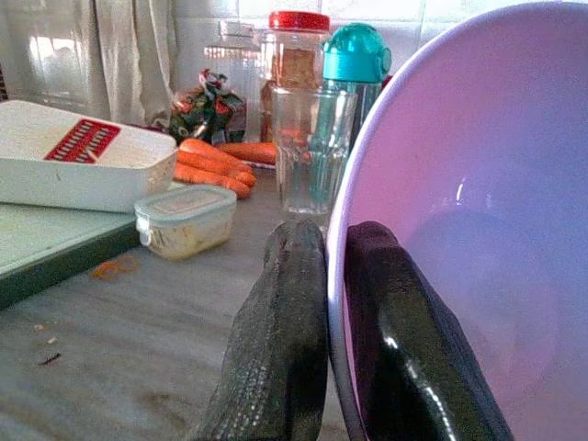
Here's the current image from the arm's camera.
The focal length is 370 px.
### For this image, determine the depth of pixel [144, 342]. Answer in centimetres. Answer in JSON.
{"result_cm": 23.0}

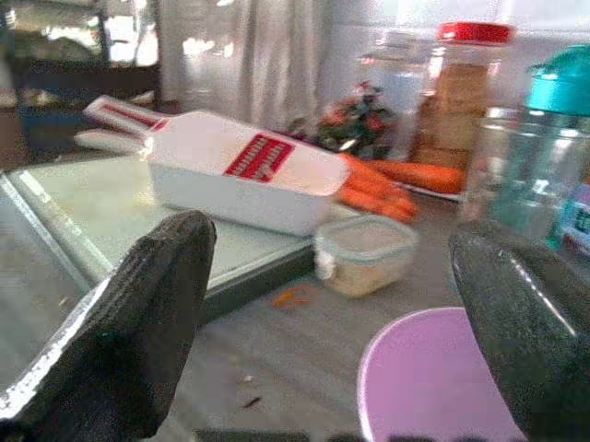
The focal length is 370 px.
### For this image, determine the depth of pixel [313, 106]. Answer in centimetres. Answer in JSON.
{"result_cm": 85.7}

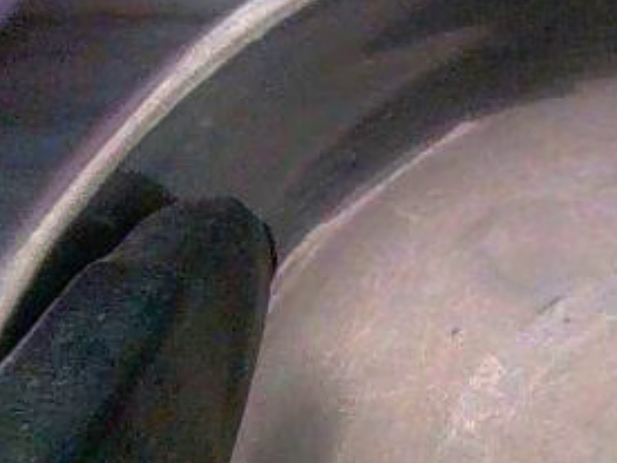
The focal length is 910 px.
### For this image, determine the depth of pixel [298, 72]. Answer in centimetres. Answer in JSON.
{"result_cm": 11.3}

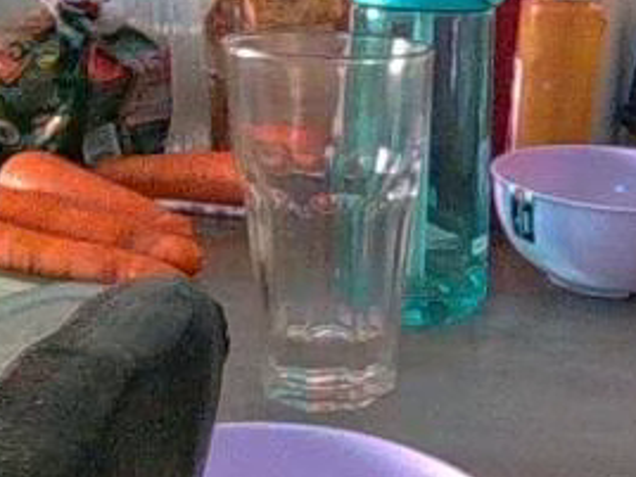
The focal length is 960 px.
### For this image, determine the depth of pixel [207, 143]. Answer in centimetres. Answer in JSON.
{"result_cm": 72.4}

